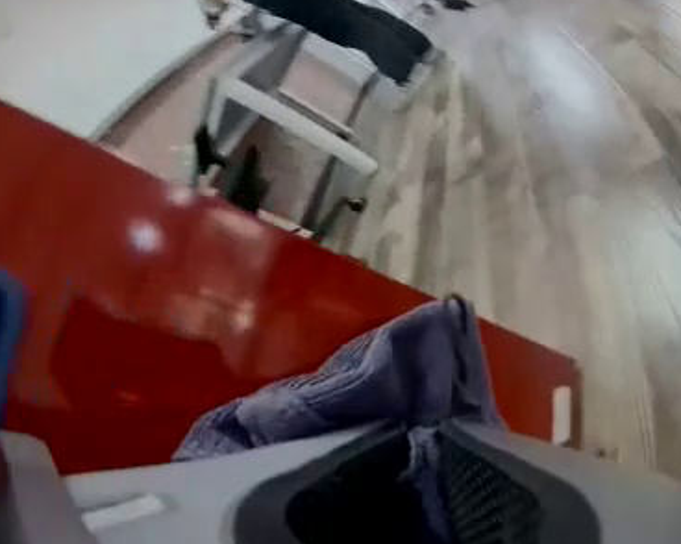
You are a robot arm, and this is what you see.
Please tell me the depth of point (578, 123) as seen from the camera. Point (578, 123) lies at roughly 32.1cm from the camera.
Guess how far point (435, 211) is from the lens. The range from the camera to point (435, 211) is 61.4cm.
Is it point (382, 446) or point (668, 406) that's farther from the camera? Of the two, point (382, 446) and point (668, 406), the farther is point (668, 406).
Where along the depth axis is point (489, 49), counting from the camera? In this image, the depth of point (489, 49) is roughly 71.9cm.
What's the depth to point (589, 210)? Along the camera's viewing axis, point (589, 210) is 26.7cm out.
Estimate the camera's range to point (459, 137). The camera is separated from point (459, 137) by 65.1cm.
